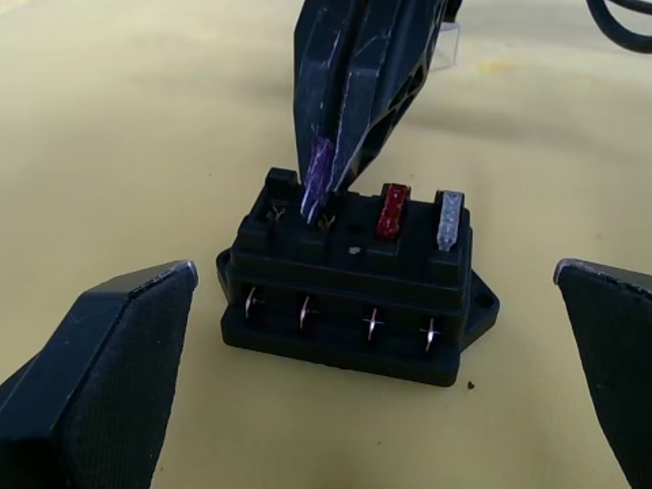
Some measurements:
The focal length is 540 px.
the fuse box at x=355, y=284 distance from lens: 135 mm
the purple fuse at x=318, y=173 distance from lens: 130 mm
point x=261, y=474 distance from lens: 122 mm
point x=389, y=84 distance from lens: 121 mm
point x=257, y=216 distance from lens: 142 mm
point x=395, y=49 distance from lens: 122 mm
